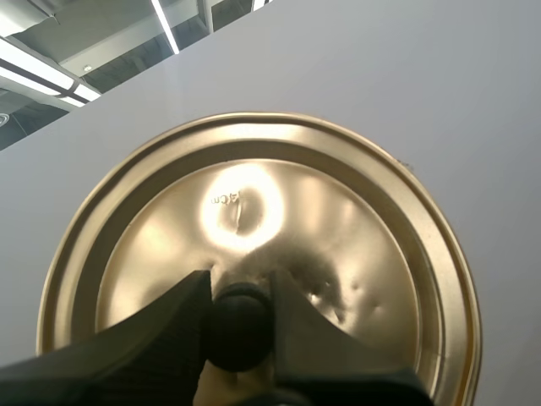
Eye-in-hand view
the spot at <227, 199> observed depth (meters) = 0.142
the spot at <426, 252> distance from lens (meters) = 0.128
closer: the spot at <382, 176> or the spot at <203, 331> = spot at <203, 331>
measured depth of the spot at <494, 41> (meters) = 0.416
larger camera distance the spot at <418, 199> or the spot at <25, 176> = spot at <25, 176>
the lid seen at <254, 194> depth (meters) = 0.141
distance the spot at <227, 199> to the lid seen at <254, 194> (meters) = 0.012
